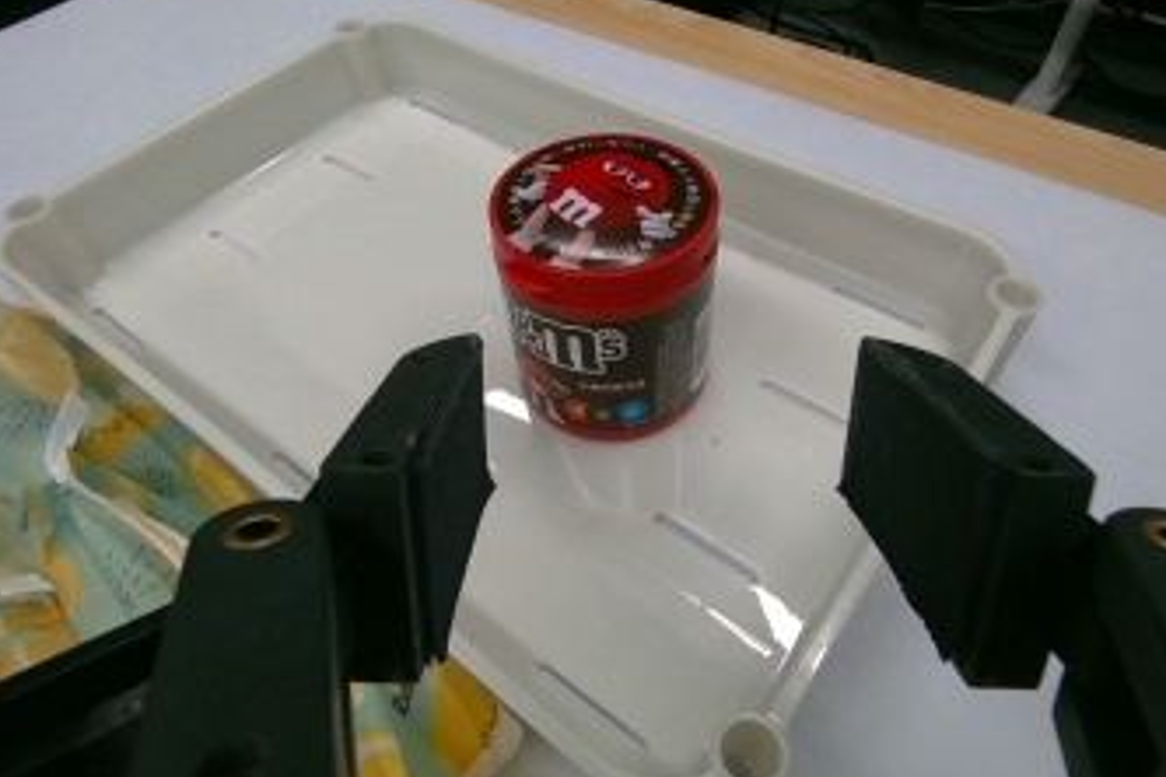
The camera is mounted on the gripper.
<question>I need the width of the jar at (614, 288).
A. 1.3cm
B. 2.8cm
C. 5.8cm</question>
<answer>C. 5.8cm</answer>
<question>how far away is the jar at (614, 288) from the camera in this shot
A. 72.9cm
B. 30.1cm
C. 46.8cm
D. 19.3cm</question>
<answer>D. 19.3cm</answer>
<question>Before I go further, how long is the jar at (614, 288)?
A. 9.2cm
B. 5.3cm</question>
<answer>A. 9.2cm</answer>
